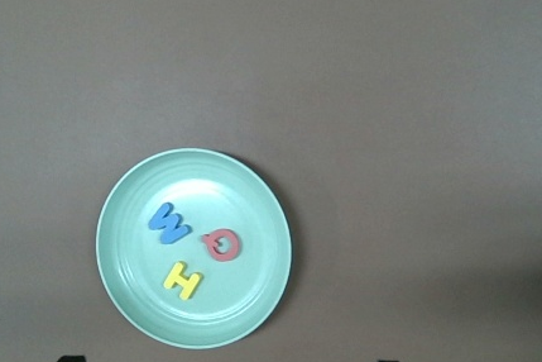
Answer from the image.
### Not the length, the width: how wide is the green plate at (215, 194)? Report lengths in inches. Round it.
~8 inches

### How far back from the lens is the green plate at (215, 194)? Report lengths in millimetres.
~496 millimetres

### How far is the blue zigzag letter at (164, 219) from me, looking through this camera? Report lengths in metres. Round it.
~0.50 metres

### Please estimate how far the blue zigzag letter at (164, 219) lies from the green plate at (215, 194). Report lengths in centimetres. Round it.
~6 centimetres

